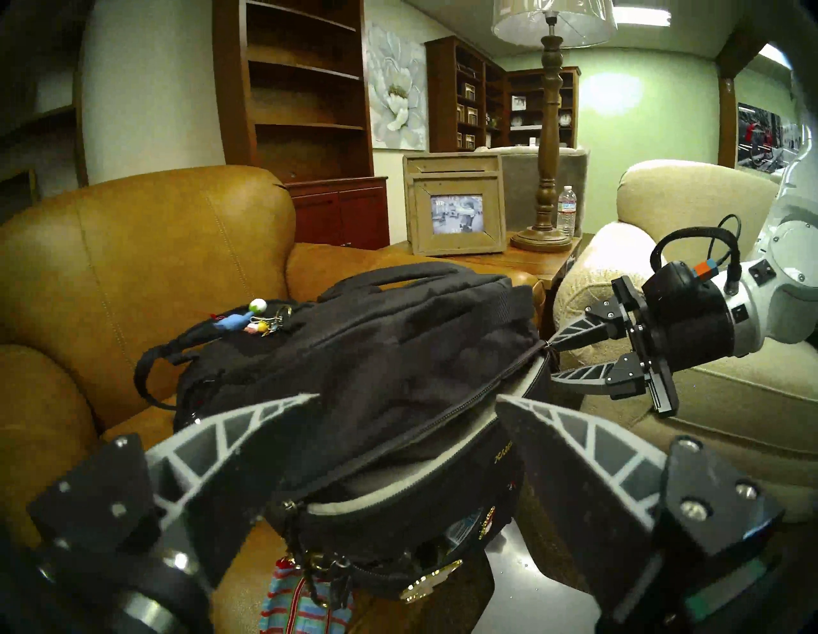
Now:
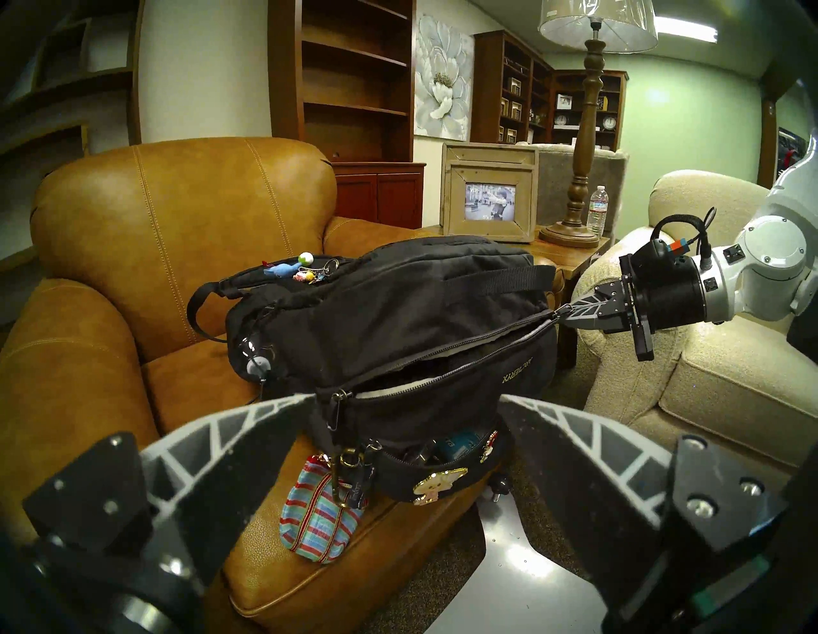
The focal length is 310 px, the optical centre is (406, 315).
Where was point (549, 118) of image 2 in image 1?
[505, 120]
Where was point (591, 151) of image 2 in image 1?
[556, 151]
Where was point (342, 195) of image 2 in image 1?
[302, 218]
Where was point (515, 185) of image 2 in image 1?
[482, 194]
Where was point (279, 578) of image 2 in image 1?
out of view
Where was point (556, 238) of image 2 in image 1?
[529, 244]
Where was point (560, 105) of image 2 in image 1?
[515, 107]
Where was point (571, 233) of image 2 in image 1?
[543, 237]
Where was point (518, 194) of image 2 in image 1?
[486, 203]
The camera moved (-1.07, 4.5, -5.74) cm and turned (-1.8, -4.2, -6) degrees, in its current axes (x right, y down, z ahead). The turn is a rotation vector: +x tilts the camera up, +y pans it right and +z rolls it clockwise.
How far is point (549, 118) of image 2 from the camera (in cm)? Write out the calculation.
Match in image 1: (505, 120)
Lens distortion: too large to triangulate
Depth ≈ 368.7 cm
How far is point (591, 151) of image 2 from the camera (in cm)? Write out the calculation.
Match in image 1: (556, 151)
Lens distortion: too large to triangulate
Depth ≈ 91.1 cm
